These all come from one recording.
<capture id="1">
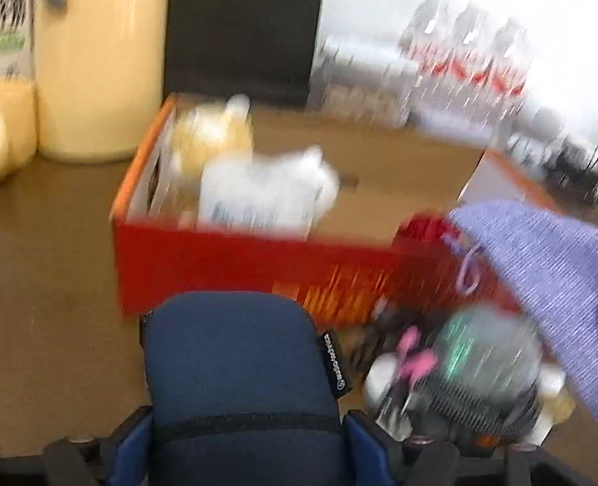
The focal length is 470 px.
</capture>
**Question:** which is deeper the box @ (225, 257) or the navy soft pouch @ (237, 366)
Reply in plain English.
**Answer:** The more distant is the box.

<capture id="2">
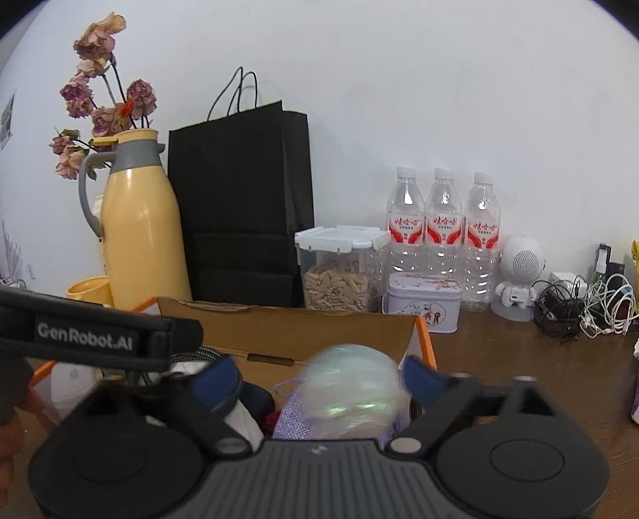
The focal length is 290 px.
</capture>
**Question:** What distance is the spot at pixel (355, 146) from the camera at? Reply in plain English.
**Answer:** 471 millimeters.

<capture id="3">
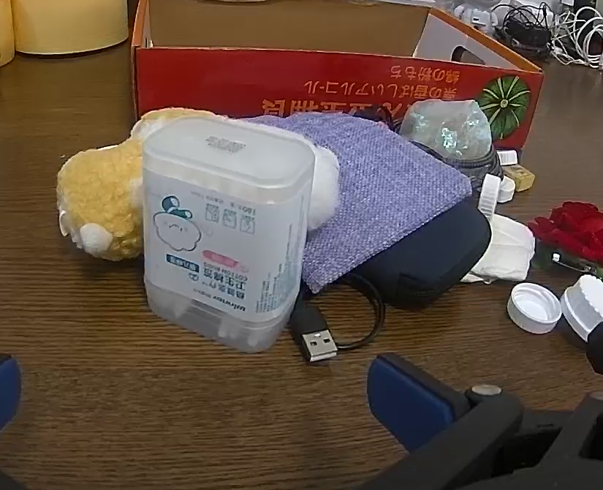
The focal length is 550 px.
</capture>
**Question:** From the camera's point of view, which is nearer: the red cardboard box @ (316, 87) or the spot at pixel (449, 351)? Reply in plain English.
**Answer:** The nearer one is the spot at pixel (449, 351).

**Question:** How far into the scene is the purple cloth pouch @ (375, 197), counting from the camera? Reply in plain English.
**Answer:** Depth: 277 millimeters.

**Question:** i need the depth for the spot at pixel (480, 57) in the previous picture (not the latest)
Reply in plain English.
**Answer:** The spot at pixel (480, 57) in the previous picture (not the latest) sits about 342 millimeters away.

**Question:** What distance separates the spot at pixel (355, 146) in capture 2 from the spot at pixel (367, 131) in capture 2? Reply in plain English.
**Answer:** I get 37 millimeters.

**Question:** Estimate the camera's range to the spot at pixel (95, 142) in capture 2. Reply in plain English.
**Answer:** Close to 304 millimeters.

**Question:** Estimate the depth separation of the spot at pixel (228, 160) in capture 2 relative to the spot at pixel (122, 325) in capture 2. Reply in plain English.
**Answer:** The spot at pixel (228, 160) in capture 2 is farther by 344 millimeters.

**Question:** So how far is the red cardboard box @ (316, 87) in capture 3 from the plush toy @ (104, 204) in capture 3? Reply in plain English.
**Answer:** Close to 199 millimeters.

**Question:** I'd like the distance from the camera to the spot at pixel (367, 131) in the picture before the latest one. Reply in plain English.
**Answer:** Roughly 455 millimeters from the viewpoint.

